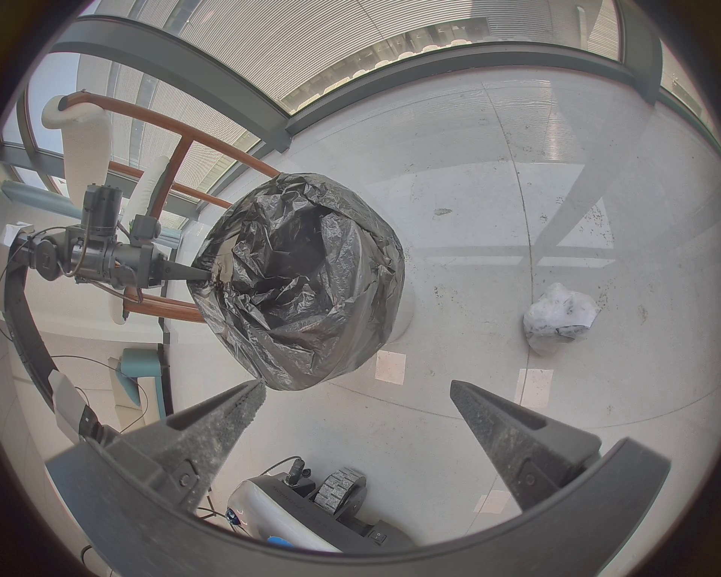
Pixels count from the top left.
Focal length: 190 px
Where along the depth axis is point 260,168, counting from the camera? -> 42.6 centimetres
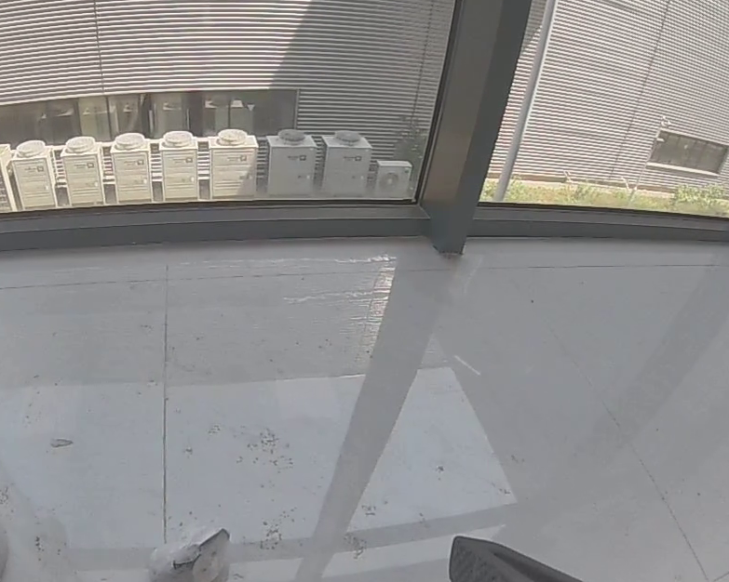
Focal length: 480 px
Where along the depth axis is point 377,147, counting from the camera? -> 117.1 centimetres
